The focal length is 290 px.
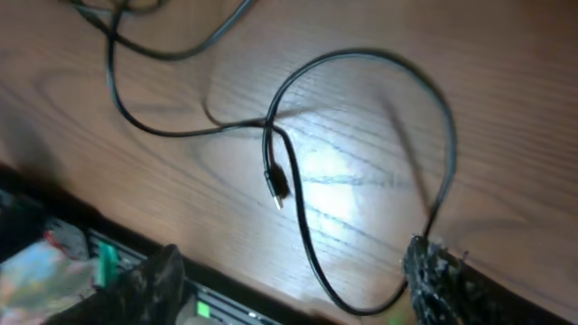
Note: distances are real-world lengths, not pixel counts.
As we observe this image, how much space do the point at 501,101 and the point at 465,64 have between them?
0.106ft

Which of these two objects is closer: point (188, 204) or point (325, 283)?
point (325, 283)

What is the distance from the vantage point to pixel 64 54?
29.1 centimetres

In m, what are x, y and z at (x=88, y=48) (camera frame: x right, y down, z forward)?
(-0.189, -0.108, 0.276)

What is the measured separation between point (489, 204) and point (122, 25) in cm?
32.7

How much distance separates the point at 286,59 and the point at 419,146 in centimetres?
11.5

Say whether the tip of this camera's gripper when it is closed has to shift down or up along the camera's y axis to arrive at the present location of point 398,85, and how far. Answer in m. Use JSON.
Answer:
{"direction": "up", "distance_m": 0.086}

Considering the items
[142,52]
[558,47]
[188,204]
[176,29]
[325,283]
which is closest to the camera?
[558,47]

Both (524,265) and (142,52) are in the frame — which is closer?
(524,265)

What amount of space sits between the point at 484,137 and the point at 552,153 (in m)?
0.039

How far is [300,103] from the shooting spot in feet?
0.740

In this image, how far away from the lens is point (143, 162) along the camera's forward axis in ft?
1.041

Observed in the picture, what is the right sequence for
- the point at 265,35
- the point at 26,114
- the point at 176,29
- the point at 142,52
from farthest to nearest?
the point at 26,114 > the point at 142,52 > the point at 176,29 > the point at 265,35

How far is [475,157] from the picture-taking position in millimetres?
198

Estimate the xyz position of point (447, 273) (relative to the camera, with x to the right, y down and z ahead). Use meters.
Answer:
(0.040, 0.028, 0.073)

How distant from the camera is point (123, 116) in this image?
0.981ft

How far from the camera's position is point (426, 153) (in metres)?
0.208

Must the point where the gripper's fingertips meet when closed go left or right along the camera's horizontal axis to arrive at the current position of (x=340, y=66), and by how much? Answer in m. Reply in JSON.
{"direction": "right", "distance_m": 0.038}

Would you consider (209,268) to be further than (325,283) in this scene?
Yes

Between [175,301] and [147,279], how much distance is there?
2.2cm

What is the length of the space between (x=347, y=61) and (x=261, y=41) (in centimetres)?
6.5

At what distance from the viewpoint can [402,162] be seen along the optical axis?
0.218 meters

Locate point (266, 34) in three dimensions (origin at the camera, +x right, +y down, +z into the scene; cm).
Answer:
(-1.4, -9.2, 21.3)

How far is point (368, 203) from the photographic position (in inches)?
9.54

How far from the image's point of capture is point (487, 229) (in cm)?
21.6

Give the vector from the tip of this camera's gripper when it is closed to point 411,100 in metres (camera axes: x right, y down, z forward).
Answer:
(0.085, -0.076, 0.102)

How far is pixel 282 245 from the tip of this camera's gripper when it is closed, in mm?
208
